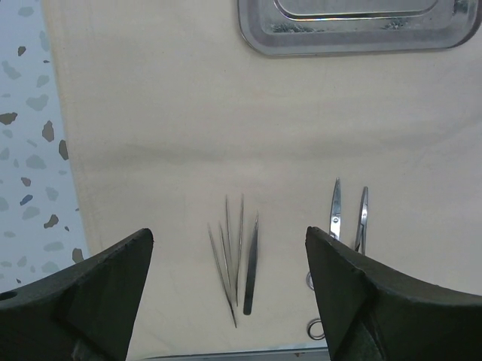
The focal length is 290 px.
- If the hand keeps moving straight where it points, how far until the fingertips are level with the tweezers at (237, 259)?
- 77 millimeters
